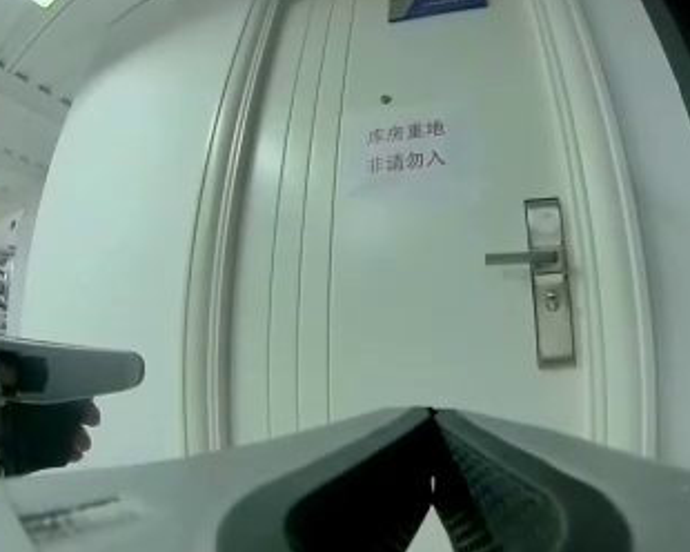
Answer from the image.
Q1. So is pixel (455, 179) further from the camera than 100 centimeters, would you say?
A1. No

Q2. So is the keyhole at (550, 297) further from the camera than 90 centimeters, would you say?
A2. No

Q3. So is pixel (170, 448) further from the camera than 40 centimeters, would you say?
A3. Yes

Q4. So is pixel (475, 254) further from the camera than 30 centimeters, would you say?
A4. Yes

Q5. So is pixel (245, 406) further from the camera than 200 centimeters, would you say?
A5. No

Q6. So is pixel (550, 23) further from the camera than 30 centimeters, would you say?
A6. Yes

